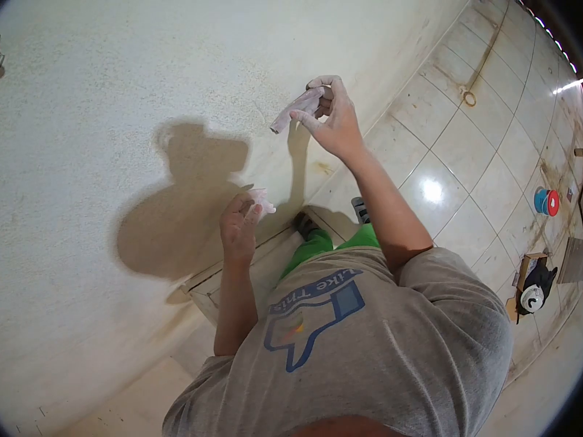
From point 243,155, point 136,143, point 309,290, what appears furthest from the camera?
point 309,290

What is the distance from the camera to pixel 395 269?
0.371 m

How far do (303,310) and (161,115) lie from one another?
0.322m

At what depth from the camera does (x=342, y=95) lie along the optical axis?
0.286m

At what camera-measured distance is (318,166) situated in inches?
35.21

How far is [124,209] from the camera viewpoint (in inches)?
7.59

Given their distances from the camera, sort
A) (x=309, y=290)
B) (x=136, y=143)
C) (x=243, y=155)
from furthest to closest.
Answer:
(x=309, y=290) > (x=243, y=155) > (x=136, y=143)

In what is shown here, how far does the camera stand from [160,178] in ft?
0.708

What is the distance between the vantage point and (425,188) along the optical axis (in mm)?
1170

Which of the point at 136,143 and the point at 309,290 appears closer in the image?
the point at 136,143

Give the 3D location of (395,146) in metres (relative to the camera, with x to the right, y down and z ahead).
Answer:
(0.621, -0.417, 1.177)

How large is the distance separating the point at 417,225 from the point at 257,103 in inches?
12.77

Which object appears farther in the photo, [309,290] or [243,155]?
[309,290]

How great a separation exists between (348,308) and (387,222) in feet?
0.522

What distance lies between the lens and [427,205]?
1188mm

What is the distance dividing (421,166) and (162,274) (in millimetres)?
1369

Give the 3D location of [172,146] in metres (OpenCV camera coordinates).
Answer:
(-0.121, -0.075, 0.198)

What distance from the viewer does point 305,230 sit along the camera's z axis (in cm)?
137.9

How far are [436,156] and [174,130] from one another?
1379 millimetres

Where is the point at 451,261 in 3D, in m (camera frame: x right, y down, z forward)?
(0.266, 0.070, 0.296)

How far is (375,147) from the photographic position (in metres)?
1.207

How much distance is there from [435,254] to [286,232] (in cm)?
102.8
